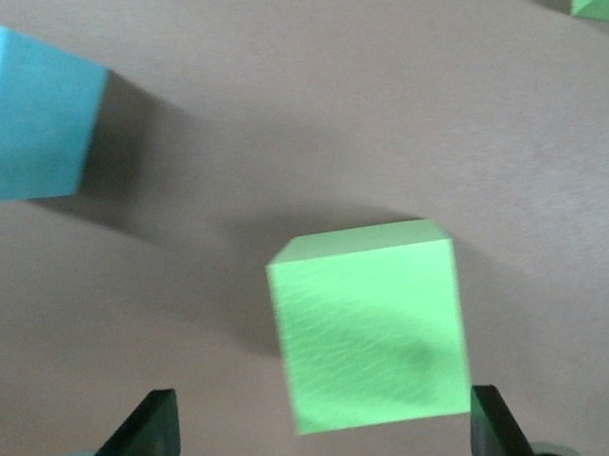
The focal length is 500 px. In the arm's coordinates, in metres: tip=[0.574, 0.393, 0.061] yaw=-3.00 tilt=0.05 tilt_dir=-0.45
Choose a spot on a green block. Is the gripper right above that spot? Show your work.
Green block: at (369, 325)
Going straight down, the gripper lands at: (326, 391)
Gap right in the picture ≈ 0.014 m
Gap up in the picture ≈ 0.022 m
Picture right, in the arm's axes = (cos(yaw), sin(yaw)) = (cos(-3.00), sin(-3.00)) = (-0.990, -0.141)
Picture up, in the arm's axes = (-sin(yaw), cos(yaw)) = (0.141, -0.990)
Move = gap right · picture right + gap up · picture up = 0.014 · (-0.990, -0.141) + 0.022 · (0.141, -0.990) = (-0.011, -0.024) m
Target = tip + move = (0.574, 0.393) + (-0.011, -0.024) = (0.563, 0.369) m
Distance to move = √((-0.011)² + (-0.024)²) = 0.026 m
Lined up (within 0.02 m)? 0.026 ≥ 0.02, so no
